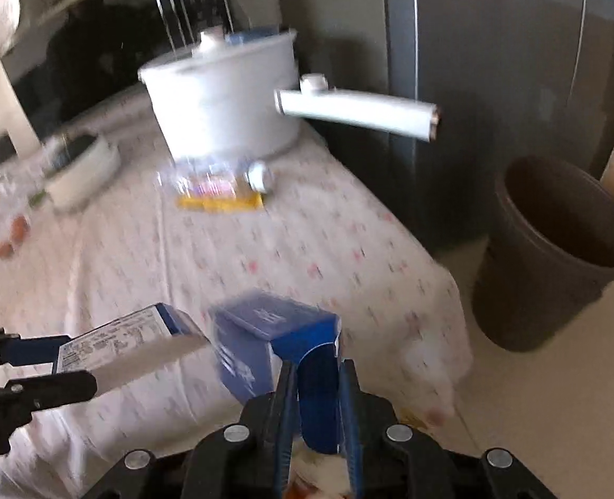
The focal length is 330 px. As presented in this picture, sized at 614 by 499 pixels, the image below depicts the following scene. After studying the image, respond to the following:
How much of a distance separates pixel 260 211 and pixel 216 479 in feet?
1.128

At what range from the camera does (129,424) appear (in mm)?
215

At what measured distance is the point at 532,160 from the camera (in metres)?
0.439

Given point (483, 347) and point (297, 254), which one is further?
point (483, 347)

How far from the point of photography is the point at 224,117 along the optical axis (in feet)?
1.277

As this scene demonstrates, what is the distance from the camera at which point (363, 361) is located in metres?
0.261

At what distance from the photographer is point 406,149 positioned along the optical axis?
0.475 metres

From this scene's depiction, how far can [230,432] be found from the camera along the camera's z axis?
72mm

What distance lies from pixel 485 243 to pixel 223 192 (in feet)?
1.971

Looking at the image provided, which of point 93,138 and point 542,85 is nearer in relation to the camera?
point 542,85

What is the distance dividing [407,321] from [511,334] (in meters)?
0.370

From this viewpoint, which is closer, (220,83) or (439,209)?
(220,83)

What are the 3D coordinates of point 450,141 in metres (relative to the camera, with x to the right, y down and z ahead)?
(0.220, -0.175, 0.456)

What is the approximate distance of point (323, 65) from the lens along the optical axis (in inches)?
24.39

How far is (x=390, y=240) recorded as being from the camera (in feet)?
1.060

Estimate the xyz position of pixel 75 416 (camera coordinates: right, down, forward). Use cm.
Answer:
(-22.1, 14.6, 21.8)

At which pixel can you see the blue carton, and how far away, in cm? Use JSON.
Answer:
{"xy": [272, 350], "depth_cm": 12.3}
